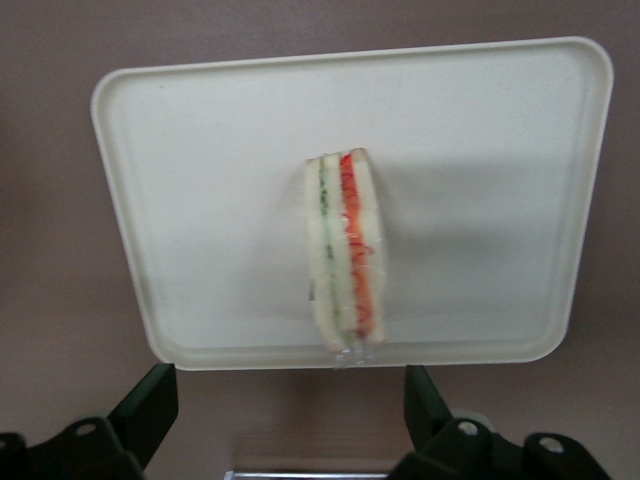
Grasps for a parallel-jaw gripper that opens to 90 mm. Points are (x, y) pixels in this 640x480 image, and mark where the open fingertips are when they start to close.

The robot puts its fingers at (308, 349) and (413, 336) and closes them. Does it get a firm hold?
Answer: No

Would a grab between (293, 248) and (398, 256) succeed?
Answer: Yes

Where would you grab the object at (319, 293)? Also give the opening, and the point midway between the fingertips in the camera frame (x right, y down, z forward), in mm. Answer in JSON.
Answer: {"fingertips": [[296, 258], [395, 246]], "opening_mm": 72, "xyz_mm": [16, 5, 281]}

